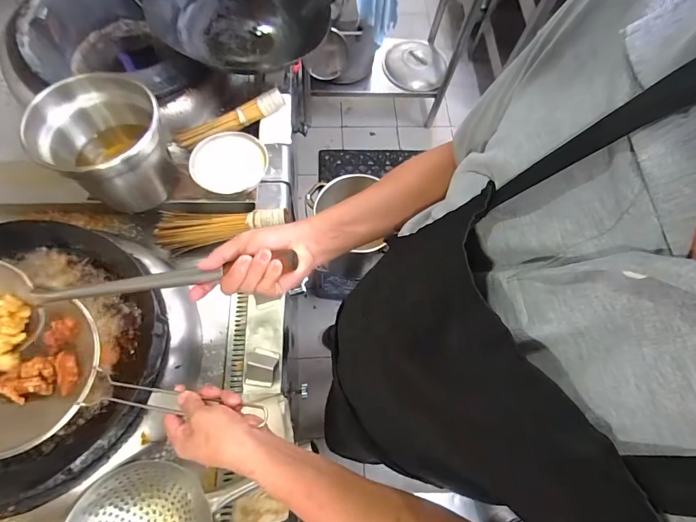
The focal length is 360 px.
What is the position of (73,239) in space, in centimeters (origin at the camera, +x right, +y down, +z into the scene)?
(-48.4, -3.8, 63.5)

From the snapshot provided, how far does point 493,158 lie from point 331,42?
1.312 metres

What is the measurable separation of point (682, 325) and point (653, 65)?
12.9cm

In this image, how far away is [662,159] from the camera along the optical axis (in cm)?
15.5

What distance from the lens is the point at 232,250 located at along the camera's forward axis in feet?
1.422

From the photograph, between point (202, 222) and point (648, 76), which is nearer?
point (648, 76)

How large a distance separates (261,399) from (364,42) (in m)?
1.366

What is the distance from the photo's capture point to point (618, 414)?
0.171m

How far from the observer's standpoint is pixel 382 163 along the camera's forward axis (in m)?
1.767

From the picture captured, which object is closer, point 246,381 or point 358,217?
point 358,217

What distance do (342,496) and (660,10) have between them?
44.2 centimetres

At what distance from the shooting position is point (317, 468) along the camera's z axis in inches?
15.19

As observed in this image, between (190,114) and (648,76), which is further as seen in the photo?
(190,114)

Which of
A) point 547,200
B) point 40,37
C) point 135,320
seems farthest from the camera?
point 40,37

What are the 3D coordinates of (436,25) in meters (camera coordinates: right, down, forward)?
(0.418, -1.118, 1.703)

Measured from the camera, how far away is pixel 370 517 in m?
0.347

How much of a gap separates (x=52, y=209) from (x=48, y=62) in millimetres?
368

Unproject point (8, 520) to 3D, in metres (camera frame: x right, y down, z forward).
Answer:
(-0.528, 0.403, 0.559)

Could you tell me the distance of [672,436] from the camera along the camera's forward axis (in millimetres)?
154

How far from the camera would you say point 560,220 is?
0.676 ft

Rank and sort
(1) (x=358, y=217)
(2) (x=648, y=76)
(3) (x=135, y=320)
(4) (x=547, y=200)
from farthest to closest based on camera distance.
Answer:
(3) (x=135, y=320)
(1) (x=358, y=217)
(4) (x=547, y=200)
(2) (x=648, y=76)

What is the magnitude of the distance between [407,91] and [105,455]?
65.94 inches

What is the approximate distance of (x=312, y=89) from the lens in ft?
5.066
